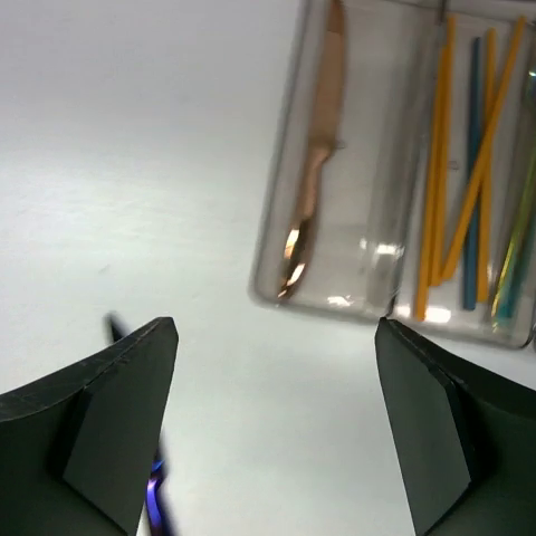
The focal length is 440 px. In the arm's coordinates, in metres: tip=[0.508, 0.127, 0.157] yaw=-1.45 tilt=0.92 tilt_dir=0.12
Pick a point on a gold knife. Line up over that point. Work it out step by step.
Gold knife: at (329, 83)
Where the gripper would land: (276, 310)
Offset right in the picture: about 0.039 m
Offset up in the picture: about 0.160 m
Picture right, in the arm's axes = (cos(yaw), sin(yaw)) = (cos(-1.45), sin(-1.45)) = (0.121, -0.993)
Picture up, in the arm's axes = (-sin(yaw), cos(yaw)) = (0.993, 0.121)
Move = offset right * picture right + offset up * picture up = 0.039 * (0.121, -0.993) + 0.160 * (0.993, 0.121) = (0.164, -0.019) m
New position = tip + move = (0.508, 0.127) + (0.164, -0.019) = (0.672, 0.108) m
Distance to move = sqrt(0.164^2 + (-0.019)^2) = 0.165 m
Lined up already (within 0.02 m)? 0.165 >= 0.02, so no
